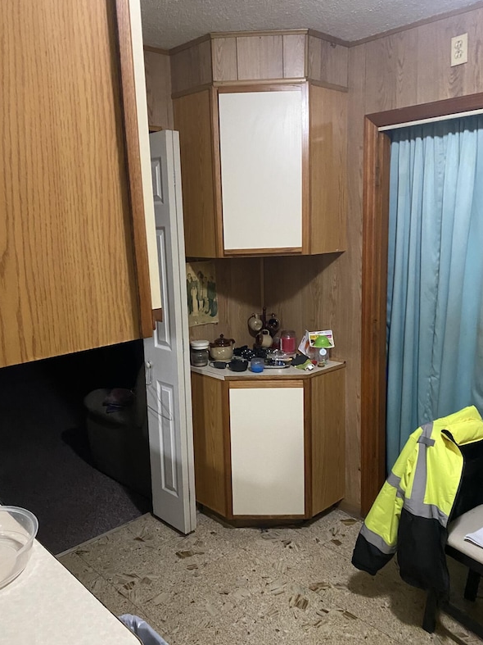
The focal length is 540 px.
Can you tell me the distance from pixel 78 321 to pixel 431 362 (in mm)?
2449

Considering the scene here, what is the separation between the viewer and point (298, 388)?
2.84 m

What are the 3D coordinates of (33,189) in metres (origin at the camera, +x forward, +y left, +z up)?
(0.54, 0.21, 0.13)

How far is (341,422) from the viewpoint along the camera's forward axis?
3.05 meters

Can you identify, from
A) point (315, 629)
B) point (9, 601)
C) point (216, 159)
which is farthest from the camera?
point (216, 159)

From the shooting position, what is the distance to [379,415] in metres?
2.98

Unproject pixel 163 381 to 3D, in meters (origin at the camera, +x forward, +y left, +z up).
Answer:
(2.93, 0.42, -0.32)

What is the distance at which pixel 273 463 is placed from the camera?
292 centimetres

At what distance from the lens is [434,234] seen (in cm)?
265

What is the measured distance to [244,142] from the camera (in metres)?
2.72

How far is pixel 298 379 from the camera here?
2.83 meters

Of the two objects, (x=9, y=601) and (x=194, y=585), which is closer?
(x=9, y=601)

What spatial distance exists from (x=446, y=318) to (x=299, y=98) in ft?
4.19

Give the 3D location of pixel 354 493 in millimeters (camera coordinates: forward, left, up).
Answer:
(3107, -653, -986)

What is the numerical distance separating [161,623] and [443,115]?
2.56 meters

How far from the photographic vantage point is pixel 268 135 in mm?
2705

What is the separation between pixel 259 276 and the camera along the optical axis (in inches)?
134

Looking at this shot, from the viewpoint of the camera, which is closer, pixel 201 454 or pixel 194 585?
pixel 194 585

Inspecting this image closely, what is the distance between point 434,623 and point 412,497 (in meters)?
0.59

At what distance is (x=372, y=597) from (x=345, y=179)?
2.04 metres

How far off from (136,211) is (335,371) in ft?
8.11

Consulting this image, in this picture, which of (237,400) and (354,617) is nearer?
(354,617)

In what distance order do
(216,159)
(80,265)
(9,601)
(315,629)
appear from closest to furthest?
(80,265) < (9,601) < (315,629) < (216,159)
